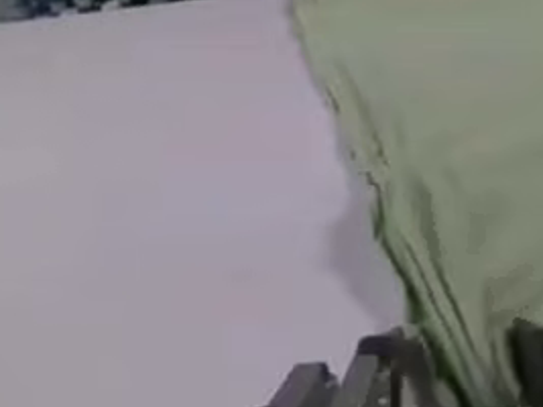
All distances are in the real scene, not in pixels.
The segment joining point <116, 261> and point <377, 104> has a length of 15 cm.
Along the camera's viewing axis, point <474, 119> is 34 cm out.
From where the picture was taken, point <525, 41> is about 40 cm away.
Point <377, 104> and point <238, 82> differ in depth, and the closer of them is point <377, 104>.
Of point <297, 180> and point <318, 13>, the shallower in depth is point <297, 180>.
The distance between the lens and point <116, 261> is 32 cm.
